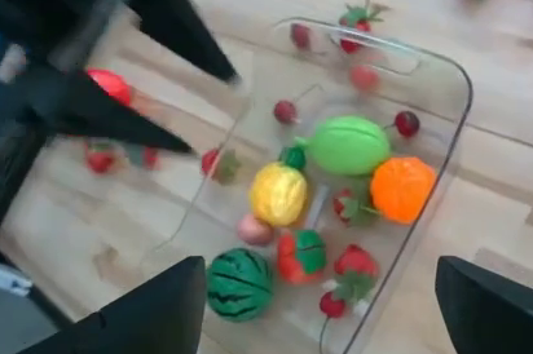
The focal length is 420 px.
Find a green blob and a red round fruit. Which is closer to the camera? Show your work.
Green blob: at (238, 273), depth ≈ 33.9 cm
Red round fruit: at (285, 111), depth ≈ 40.9 cm
Comparison: 33.9 < 40.9
Closer to the camera: green blob
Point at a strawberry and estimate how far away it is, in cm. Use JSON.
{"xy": [362, 14], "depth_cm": 38.6}
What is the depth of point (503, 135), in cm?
33.8
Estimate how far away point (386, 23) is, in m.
0.403
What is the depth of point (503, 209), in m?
0.326
